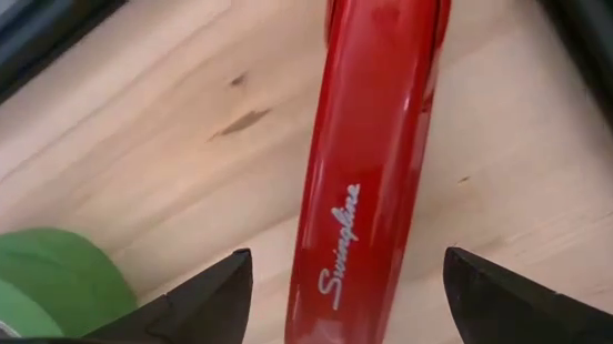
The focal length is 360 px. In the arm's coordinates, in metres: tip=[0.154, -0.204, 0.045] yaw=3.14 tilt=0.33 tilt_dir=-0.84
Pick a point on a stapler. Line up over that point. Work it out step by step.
Stapler: pixel (364, 200)
Spot straight below the gripper: (351, 263)
Offset right in the image ≈ 0.004 m
Offset up in the image ≈ 0.020 m
Image right, in the arm's axes = (cos(yaw), sin(yaw)) = (cos(3.14), sin(3.14)) = (-1.000, 0.002)
Image up, in the arm's axes = (-sin(yaw), cos(yaw)) = (-0.002, -1.000)
Move = offset right × image right + offset up × image up = 0.004 × (-1.000, 0.002) + 0.020 × (-0.002, -1.000) = (-0.004, -0.020) m
Target = tip + move = (0.154, -0.204) + (-0.004, -0.020) = (0.150, -0.224) m
Distance to move = √((-0.004)² + (-0.020)²) = 0.02040 m
Lined up before moving (within 0.02 m)? 0.02040 ≥ 0.02, so no
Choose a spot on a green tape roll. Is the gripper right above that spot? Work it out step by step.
Green tape roll: pixel (31, 294)
Spot straight below the gripper: (351, 263)
Offset right in the image ≈ -0.141 m
Offset up in the image ≈ -0.026 m
Image right, in the arm's axes = (cos(yaw), sin(yaw)) = (cos(3.14), sin(3.14)) = (-1.000, 0.002)
Image up, in the arm's axes = (-sin(yaw), cos(yaw)) = (-0.002, -1.000)
Move = offset right × image right + offset up × image up = -0.141 × (-1.000, 0.002) + (-0.026) × (-0.002, -1.000) = (0.141, 0.026) m
Target = tip + move = (0.154, -0.204) + (0.141, 0.026) = (0.295, -0.178) m
Distance to move = √(0.141² + 0.026²) = 0.143 m
Lined up (within 0.02 m)? 0.143 ≥ 0.02, so no
